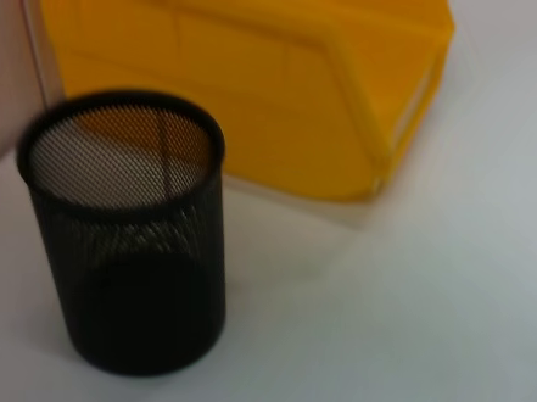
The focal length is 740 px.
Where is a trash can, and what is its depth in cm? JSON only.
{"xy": [119, 167], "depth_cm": 35.5}
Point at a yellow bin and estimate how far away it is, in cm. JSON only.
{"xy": [318, 88], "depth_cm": 38.0}
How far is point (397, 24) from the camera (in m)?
0.47
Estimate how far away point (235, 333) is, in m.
0.38
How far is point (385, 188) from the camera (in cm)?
46.1
